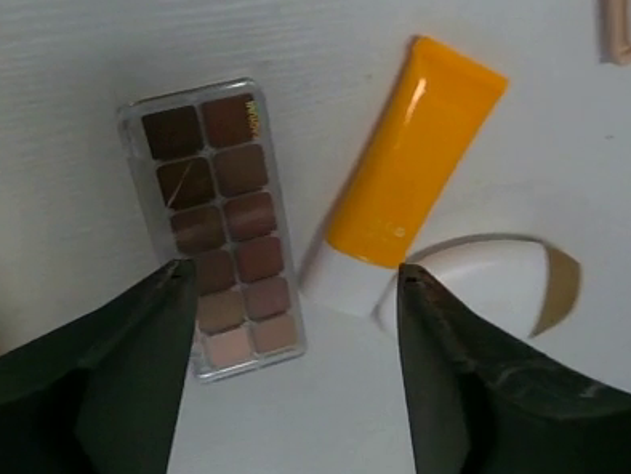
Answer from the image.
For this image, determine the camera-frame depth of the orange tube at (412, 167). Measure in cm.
24.6 cm.

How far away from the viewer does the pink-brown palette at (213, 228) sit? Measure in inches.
9.7 in.

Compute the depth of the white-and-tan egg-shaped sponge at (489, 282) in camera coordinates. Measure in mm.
286 mm.

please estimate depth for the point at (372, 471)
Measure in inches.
14.4 in.

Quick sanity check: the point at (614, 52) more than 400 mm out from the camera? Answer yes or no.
No.

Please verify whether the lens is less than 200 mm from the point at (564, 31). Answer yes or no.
No.

